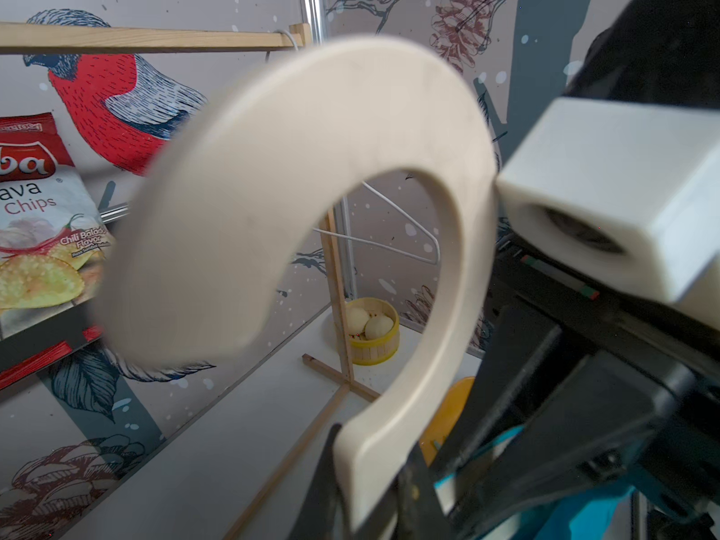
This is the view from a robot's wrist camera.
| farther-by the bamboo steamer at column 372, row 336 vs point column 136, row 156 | 23cm |
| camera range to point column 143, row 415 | 60cm |
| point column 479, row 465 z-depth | 10cm |
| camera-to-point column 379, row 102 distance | 4cm |
